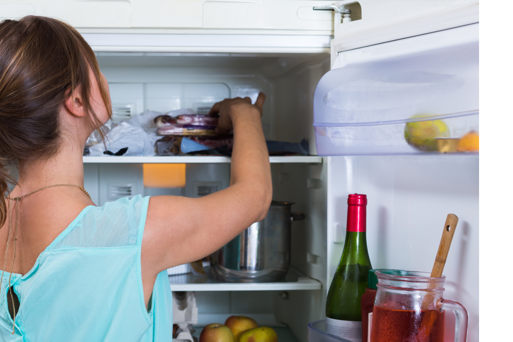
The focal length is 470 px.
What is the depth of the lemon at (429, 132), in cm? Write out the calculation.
Edge pixels: (404, 135), (449, 135)
Actual size across the line of sight ≈ 7.5 cm
Size in pixels = 449 - 404 = 45 px
Depth = focal length × actual size / size in pixels = 470 × 7.5 / 45 = 78.3 cm
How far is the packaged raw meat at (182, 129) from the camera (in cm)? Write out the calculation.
Edge pixels: (156, 129), (215, 129)
Actual size across the line of sight ≈ 16.2 cm
Size in pixels = 215 - 156 = 59 px
Depth = focal length × actual size / size in pixels = 470 × 16.2 / 59 = 129.1 cm
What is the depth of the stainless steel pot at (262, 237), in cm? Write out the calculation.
Edge pixels: (223, 281), (301, 213)
Actual size across the line of sight ≈ 28.6 cm
Size in pixels = √((301 - 223)² + (281 - 213)²) = 103 px
Depth = focal length × actual size / size in pixels = 470 × 28.6 / 103 = 130.5 cm
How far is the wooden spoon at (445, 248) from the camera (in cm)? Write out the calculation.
Edge pixels: (453, 214), (435, 277)
Actual size across the line of sight ≈ 10.9 cm
Size in pixels = √((453 - 435)² + (277 - 214)²) = 66 px
Depth = focal length × actual size / size in pixels = 470 × 10.9 / 66 = 77.6 cm
